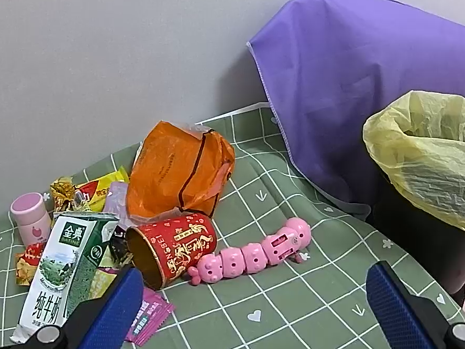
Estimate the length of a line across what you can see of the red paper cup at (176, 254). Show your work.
Real span ≈ 5.9 cm
Edges: (164, 219), (183, 274)
Span in pixels = sqrt((183 - 164)^2 + (274 - 219)^2) = 58 px
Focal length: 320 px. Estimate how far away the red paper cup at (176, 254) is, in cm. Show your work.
Depth = focal length * real span / span in pixels = 320 * 5.9 / 58 = 32.6 cm
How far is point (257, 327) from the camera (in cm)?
28.2
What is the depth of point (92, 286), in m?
0.28
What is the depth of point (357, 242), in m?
0.37
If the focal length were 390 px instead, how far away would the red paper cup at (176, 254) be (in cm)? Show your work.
Depth = focal length * real span / span in pixels = 390 * 5.9 / 58 = 39.7 cm
